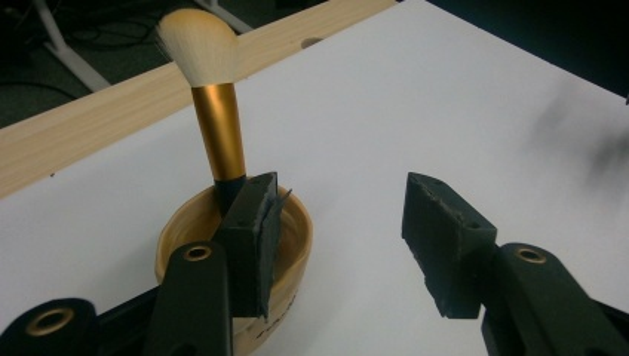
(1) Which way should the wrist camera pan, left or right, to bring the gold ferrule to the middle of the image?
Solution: left
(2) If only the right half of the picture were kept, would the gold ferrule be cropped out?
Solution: yes
